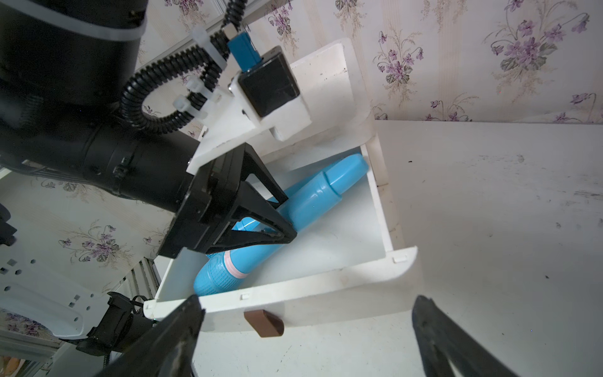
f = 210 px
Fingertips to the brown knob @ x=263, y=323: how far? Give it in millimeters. Around 106 mm to the brown knob @ x=263, y=323.
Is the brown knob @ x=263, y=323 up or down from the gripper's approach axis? It's down in the gripper's frame.
